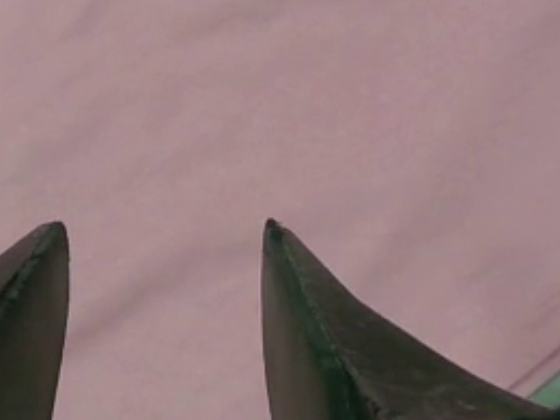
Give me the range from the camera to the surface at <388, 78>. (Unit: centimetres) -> 30.4
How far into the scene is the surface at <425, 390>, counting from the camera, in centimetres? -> 8.2
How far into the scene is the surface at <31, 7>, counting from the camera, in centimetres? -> 32.4
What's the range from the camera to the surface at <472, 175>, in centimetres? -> 30.0
